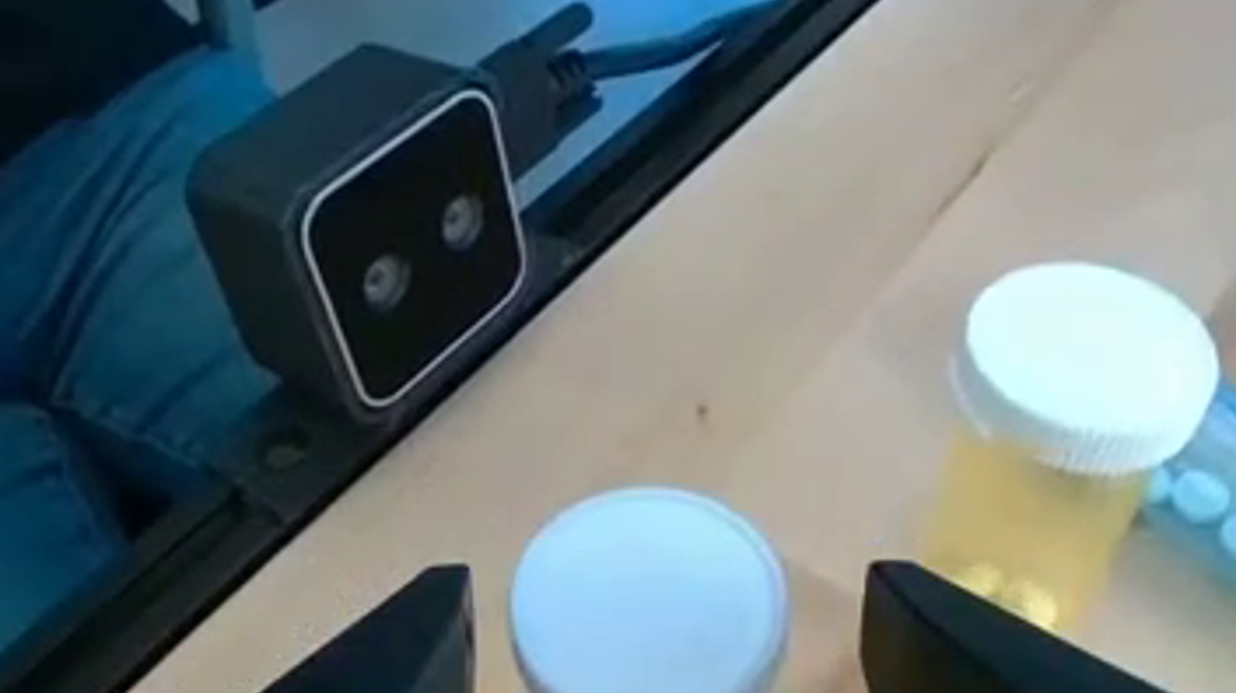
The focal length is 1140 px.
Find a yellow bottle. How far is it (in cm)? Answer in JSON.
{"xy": [1090, 355], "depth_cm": 12.4}
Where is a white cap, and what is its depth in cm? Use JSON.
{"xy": [646, 589], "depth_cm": 10.9}
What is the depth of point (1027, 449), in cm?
12.2
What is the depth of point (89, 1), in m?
0.433
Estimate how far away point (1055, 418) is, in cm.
12.0
